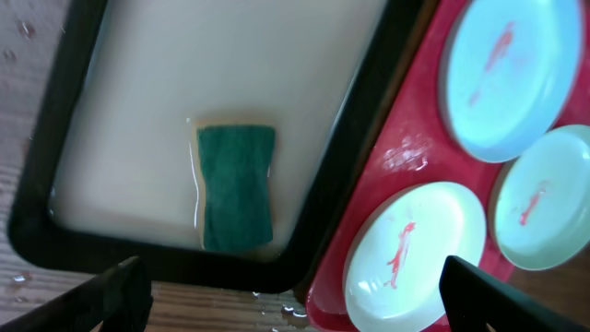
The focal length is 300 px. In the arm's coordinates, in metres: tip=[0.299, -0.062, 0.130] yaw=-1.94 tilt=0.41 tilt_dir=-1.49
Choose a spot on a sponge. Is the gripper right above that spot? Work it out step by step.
Sponge: at (236, 187)
Where the gripper would land: (225, 165)
Error right in the image ~ 0.007 m
Error up in the image ~ -0.018 m
Image right, in the arm's axes = (cos(yaw), sin(yaw)) = (cos(-1.94), sin(-1.94)) = (-0.361, -0.933)
Image up, in the arm's axes = (-sin(yaw), cos(yaw)) = (0.933, -0.361)
Move = error right * image right + error up * image up = 0.007 * (-0.361, -0.933) + (-0.018) * (0.933, -0.361) = (-0.019, 0.000) m
Target = tip + move = (0.299, -0.062) + (-0.019, 0.000) = (0.280, -0.062) m
Length of the move = sqrt((-0.019)**2 + 0.000**2) = 0.019 m
Lined up (within 0.02 m)? 0.019 < 0.02, so yes
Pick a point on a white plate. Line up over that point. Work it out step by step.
White plate: at (416, 258)
Where the gripper would land: (225, 165)
Error right in the image ~ 0.204 m
Error up in the image ~ -0.130 m
Image right, in the arm's axes = (cos(yaw), sin(yaw)) = (cos(-1.94), sin(-1.94)) = (-0.361, -0.933)
Image up, in the arm's axes = (-sin(yaw), cos(yaw)) = (0.933, -0.361)
Move = error right * image right + error up * image up = 0.204 * (-0.361, -0.933) + (-0.130) * (0.933, -0.361) = (-0.195, -0.143) m
Target = tip + move = (0.299, -0.062) + (-0.195, -0.143) = (0.104, -0.205) m
Length of the move = sqrt((-0.195)**2 + (-0.143)**2) = 0.242 m
Lined up already (within 0.02 m)? 0.242 >= 0.02, so no
